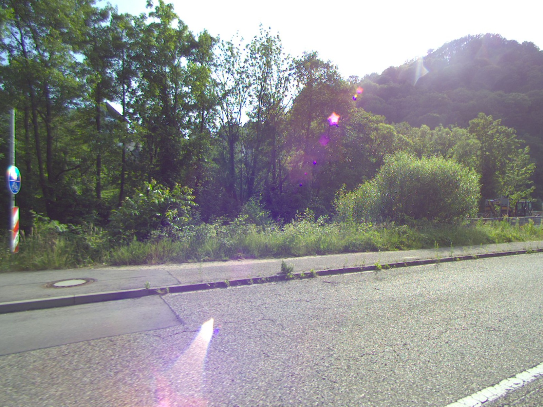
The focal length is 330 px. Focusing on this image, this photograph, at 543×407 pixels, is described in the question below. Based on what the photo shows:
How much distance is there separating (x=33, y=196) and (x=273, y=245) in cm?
1331

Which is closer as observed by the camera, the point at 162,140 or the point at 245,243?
the point at 245,243

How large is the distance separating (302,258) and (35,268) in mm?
5795

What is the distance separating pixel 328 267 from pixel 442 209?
33.4 feet

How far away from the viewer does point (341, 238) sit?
33.3 feet

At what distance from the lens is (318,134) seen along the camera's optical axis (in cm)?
2555

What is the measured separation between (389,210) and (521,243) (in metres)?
5.71

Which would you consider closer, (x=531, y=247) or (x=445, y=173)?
(x=531, y=247)

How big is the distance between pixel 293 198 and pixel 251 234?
476 inches

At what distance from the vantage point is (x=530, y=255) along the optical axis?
9.93 m

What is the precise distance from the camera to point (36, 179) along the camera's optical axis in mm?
15738

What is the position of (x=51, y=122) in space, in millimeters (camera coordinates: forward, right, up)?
(14764, -9433, 3336)

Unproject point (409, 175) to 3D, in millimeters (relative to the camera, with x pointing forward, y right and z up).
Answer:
(15650, 6592, 1290)

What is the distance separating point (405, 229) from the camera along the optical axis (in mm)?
11652

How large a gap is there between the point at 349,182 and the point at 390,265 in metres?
14.7

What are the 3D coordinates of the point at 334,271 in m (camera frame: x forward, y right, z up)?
(7.21, 1.36, -1.43)

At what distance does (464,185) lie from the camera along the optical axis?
1549 cm

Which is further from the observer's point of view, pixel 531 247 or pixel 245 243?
pixel 531 247

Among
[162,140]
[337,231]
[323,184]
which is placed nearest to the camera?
[337,231]

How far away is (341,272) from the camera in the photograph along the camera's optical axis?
717 centimetres

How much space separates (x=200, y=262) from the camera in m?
7.71

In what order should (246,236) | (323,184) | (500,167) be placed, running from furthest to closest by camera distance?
(500,167) > (323,184) > (246,236)

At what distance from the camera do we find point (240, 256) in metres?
8.41
